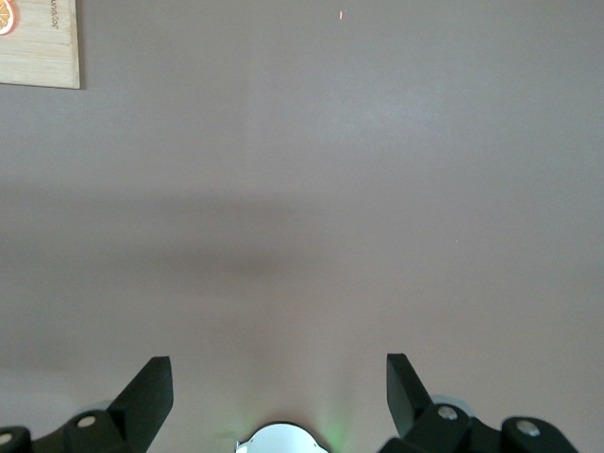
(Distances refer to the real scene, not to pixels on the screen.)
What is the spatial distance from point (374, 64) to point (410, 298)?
406 mm

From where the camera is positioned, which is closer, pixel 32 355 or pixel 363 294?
pixel 363 294

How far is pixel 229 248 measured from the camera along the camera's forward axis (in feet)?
2.145

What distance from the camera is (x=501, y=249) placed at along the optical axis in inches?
25.02

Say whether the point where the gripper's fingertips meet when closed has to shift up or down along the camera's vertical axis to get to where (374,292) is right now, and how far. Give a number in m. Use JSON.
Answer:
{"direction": "down", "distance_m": 0.056}

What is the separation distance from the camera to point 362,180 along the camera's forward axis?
0.620 m

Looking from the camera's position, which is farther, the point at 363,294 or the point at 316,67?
the point at 363,294

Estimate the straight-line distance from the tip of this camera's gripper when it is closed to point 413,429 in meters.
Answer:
0.076

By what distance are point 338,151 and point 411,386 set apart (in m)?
0.524

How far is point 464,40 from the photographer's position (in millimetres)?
567

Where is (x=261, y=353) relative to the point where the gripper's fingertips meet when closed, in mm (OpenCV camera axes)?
(-70, 180, 533)

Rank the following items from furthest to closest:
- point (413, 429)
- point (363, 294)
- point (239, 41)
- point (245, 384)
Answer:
point (245, 384) > point (363, 294) > point (239, 41) > point (413, 429)

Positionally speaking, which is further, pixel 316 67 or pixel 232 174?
pixel 232 174

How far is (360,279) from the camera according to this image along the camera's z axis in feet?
2.158

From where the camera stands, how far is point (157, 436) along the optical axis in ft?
2.448

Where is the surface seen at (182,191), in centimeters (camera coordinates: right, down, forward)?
(-21.2, -6.4, 63.5)

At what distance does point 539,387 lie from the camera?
0.689m

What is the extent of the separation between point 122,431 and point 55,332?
29.20 inches

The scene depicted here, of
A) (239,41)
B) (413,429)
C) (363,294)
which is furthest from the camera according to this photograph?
(363,294)

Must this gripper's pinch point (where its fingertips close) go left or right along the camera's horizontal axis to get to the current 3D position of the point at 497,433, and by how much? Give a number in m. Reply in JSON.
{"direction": "right", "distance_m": 0.065}

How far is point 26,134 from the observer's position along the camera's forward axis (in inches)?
24.55

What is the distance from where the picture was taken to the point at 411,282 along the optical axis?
0.655 metres

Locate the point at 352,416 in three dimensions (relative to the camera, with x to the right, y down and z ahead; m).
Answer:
(0.095, 0.374, 0.720)

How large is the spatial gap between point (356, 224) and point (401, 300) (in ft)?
0.544

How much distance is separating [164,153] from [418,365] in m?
0.603

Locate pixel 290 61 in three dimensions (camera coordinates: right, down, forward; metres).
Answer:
(-0.023, -0.267, 0.584)

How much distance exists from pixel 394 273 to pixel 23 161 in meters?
0.682
